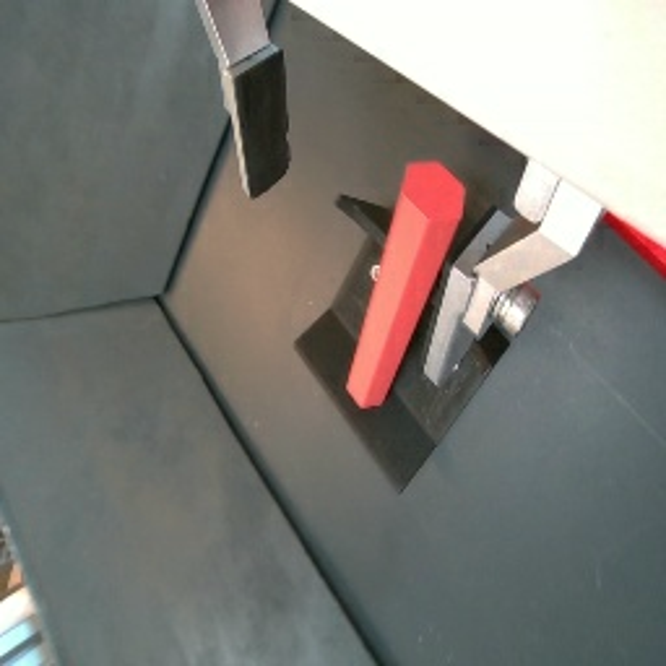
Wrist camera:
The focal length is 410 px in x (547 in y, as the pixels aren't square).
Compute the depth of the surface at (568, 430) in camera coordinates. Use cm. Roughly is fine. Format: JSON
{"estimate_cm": 26}

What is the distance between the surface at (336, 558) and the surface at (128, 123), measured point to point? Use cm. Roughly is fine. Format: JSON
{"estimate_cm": 36}

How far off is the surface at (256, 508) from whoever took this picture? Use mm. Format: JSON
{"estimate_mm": 386}

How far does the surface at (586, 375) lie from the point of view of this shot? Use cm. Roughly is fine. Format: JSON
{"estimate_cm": 26}

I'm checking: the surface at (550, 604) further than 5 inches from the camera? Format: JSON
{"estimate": true}

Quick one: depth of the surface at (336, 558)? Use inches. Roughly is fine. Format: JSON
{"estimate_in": 15}

